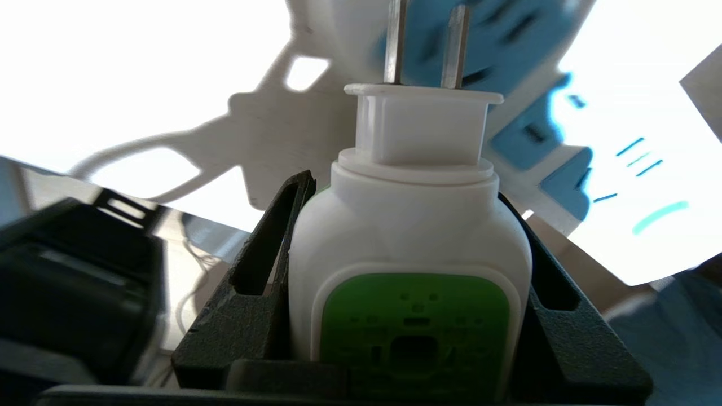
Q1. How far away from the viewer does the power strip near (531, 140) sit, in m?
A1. 0.146

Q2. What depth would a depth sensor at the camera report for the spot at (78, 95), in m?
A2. 0.142

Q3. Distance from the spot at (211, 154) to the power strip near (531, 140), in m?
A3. 0.134

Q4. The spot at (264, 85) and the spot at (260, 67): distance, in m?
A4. 0.007

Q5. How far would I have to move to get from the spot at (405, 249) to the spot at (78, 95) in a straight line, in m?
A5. 0.147

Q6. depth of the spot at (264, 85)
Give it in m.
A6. 0.138

